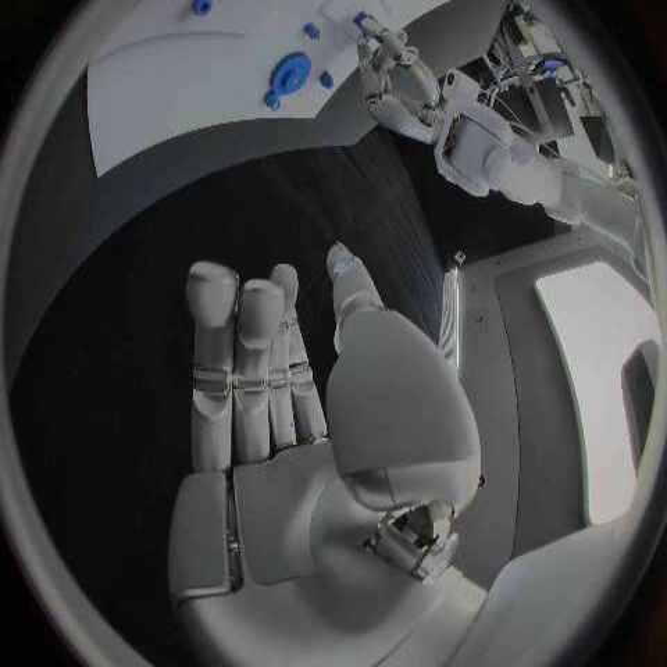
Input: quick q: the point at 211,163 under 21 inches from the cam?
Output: Yes.
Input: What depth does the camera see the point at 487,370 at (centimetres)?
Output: Approximately 129.2 centimetres.
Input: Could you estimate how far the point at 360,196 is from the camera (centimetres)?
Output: Estimated at 113.0 centimetres.
